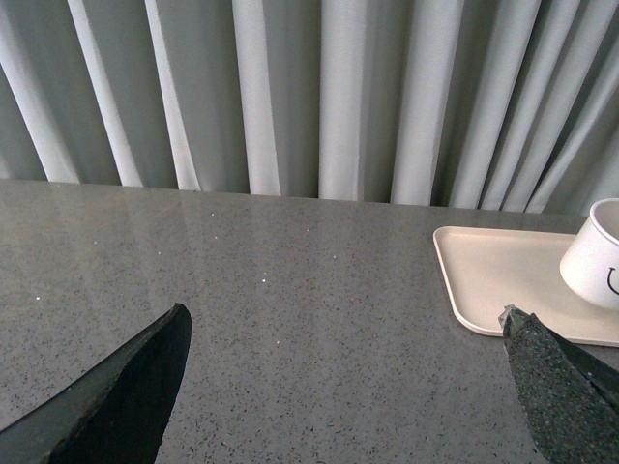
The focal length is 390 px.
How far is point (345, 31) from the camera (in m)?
0.527
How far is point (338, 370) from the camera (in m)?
0.373
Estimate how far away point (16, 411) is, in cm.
33.3
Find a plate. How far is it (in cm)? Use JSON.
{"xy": [484, 275], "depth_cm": 50.6}
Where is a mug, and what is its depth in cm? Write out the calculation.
Pixel: (595, 255)
Opposite edges: (589, 211), (589, 302)
Size in pixels = 302 - 211 = 91 px
True size ≈ 9.4 cm
Distance = focal length * true size / size in pixels = 390 * 9.4 / 91 = 40.3 cm
